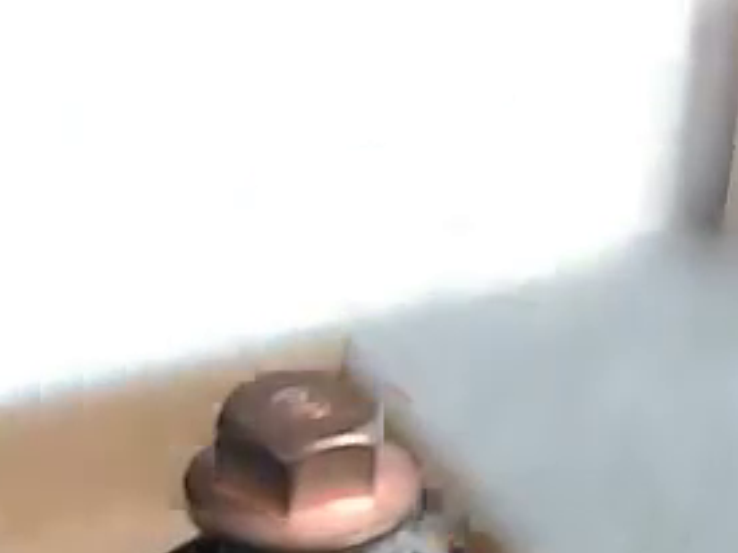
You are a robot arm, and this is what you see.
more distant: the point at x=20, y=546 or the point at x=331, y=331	The point at x=331, y=331.
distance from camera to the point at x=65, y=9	542 mm.
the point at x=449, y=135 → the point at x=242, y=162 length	121 mm.
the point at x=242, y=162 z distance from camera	603 mm.
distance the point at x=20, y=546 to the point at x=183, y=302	189 mm.
